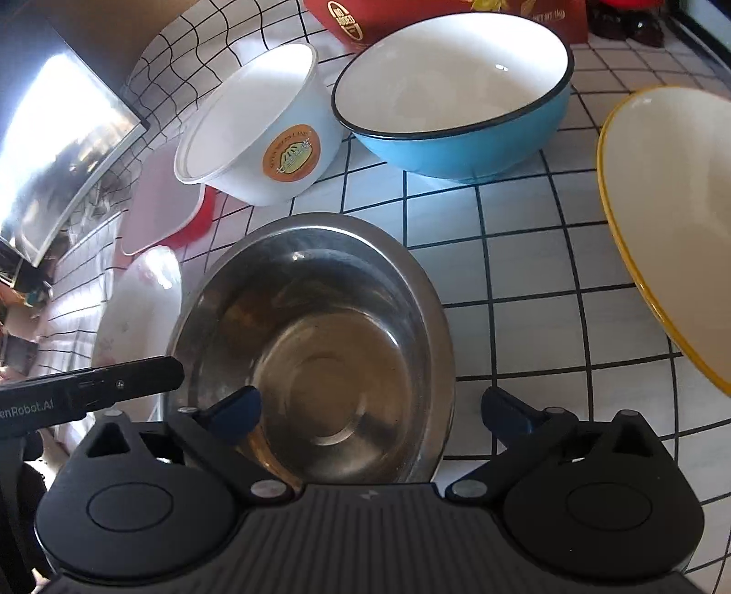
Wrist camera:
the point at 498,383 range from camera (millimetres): 158
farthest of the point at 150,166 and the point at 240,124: point at 150,166
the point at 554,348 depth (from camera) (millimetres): 152
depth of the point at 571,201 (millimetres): 171
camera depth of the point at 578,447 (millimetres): 71
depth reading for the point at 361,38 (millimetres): 237
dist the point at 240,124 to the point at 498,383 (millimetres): 296
